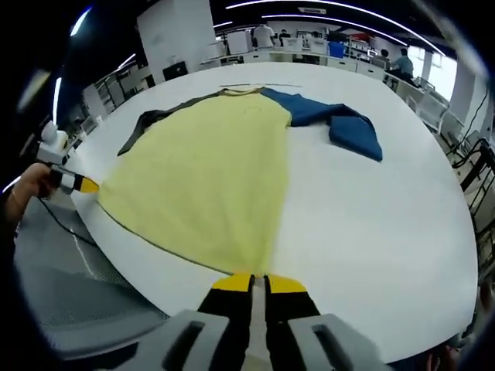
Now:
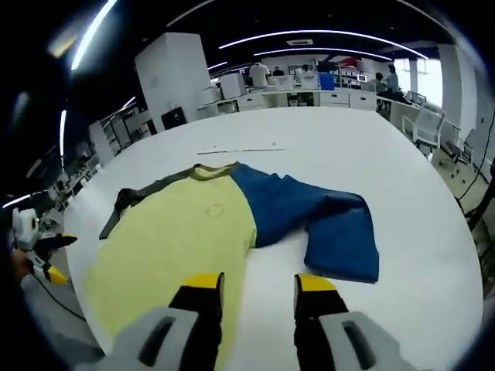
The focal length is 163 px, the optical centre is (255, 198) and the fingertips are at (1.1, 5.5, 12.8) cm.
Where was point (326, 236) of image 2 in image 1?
[343, 126]
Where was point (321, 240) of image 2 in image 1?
[339, 128]
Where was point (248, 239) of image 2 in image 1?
[286, 121]
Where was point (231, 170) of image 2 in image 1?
[260, 91]
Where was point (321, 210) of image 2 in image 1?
[338, 112]
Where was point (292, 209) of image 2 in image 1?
[317, 109]
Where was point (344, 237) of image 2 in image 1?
[356, 130]
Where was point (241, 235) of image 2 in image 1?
[280, 120]
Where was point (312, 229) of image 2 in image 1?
[333, 120]
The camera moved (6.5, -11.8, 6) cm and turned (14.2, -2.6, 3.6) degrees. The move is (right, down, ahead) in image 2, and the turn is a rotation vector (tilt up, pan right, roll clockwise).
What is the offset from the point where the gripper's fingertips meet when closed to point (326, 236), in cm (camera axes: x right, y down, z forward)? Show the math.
Match in image 1: (343, 126)
Lens distortion: too large to triangulate
Depth by eye ≈ 17.4 cm
Right of the camera ≈ 8.3 cm
Down from the camera ≈ 4.5 cm
Offset = (right, down, depth) - fingertips = (8.3, 4.5, 17.4) - (1.1, 5.5, 12.8) = (7.2, -1.0, 4.6) cm
Would the fingertips close on that exact spot? no
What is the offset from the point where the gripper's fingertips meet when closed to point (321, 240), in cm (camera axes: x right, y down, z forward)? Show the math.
Match in image 1: (339, 128)
Lens distortion: too large to triangulate
Depth by eye ≈ 17.2 cm
Right of the camera ≈ 7.5 cm
Down from the camera ≈ 4.8 cm
Offset = (right, down, depth) - fingertips = (7.5, 4.8, 17.2) - (1.1, 5.5, 12.8) = (6.4, -0.7, 4.4) cm
Would the fingertips close on that exact spot? no
